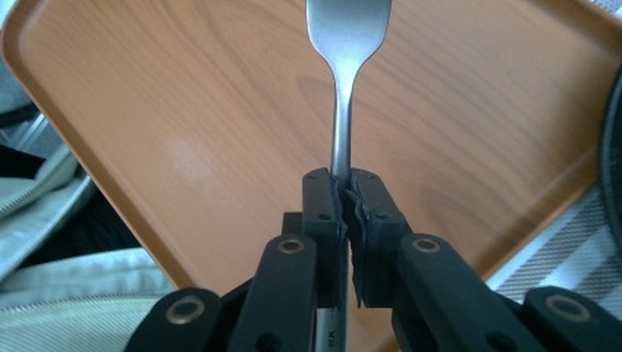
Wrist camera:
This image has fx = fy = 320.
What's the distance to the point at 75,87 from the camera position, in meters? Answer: 0.250 meters
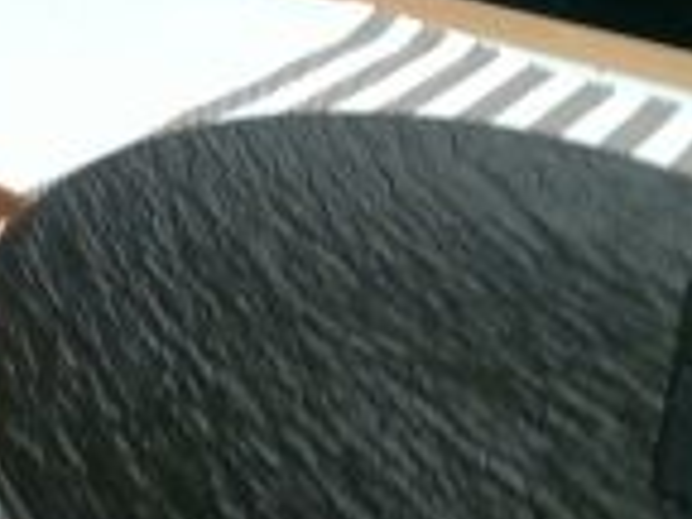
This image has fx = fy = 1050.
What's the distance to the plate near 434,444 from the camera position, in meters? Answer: 0.212 meters
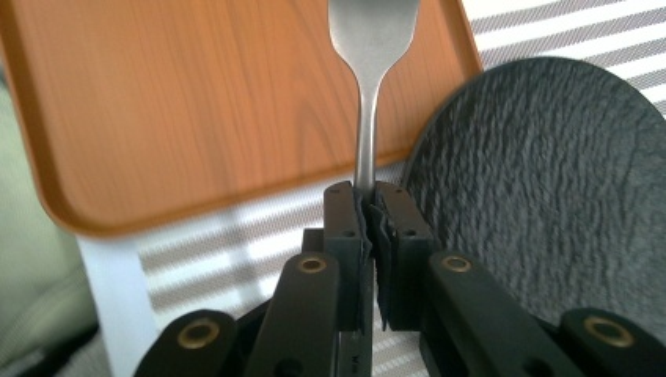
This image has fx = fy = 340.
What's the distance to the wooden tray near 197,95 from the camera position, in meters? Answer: 0.204 meters
